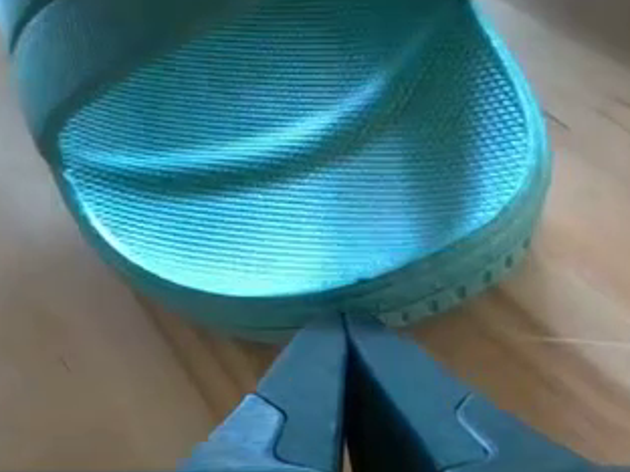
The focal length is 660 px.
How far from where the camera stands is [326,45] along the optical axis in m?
0.132

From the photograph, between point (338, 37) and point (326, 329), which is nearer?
point (326, 329)

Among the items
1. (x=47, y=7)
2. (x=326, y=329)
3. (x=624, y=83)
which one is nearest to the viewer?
(x=326, y=329)

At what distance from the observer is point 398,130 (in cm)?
12.8

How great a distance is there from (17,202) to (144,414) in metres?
0.073

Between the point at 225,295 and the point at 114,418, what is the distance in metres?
0.044

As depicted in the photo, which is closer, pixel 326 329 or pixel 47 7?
pixel 326 329

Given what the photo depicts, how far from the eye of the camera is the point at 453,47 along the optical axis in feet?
0.425

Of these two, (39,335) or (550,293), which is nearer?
(550,293)

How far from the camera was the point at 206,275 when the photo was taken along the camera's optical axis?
119mm

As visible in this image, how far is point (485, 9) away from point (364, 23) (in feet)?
0.164

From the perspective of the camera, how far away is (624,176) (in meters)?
0.138

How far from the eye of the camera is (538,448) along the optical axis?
0.064 metres

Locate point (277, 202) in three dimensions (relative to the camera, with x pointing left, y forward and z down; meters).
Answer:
(0.007, 0.126, -0.006)

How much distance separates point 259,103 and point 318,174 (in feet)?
0.062

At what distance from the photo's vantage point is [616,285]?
0.420ft

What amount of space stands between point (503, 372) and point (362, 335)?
0.145 ft

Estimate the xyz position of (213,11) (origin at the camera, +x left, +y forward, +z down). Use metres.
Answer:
(0.019, 0.118, -0.041)

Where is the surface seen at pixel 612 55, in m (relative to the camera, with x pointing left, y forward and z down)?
(-0.068, 0.152, -0.041)

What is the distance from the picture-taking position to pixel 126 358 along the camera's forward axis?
0.144 m

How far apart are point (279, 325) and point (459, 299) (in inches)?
1.34

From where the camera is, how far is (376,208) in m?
0.122

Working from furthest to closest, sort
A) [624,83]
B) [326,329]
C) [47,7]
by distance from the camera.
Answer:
[624,83], [47,7], [326,329]
